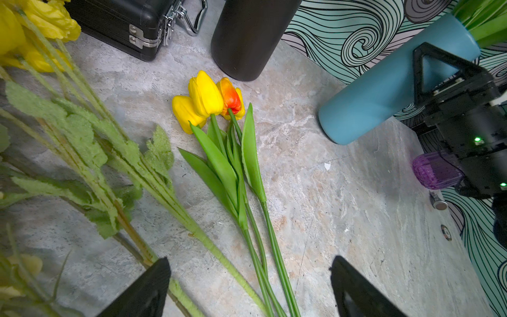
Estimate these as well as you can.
Left or right of the gripper: the yellow tulip at pixel (x=203, y=89)?
left
Would the hand remain short of the long green leaf at pixel (x=249, y=145) following a 40 cm forward move along its axis?
no
How far left or right, up or down, and forward or back must the fingertips move to reach the blue vase at pixel (x=379, y=94)? Give it in cm. Leave out the unit. Positive means right and up and forward.
(+21.5, +4.9, +24.9)
if the hand moves 30 cm straight ahead, does it still fall short of the yellow tulip at pixel (x=203, y=89)
no
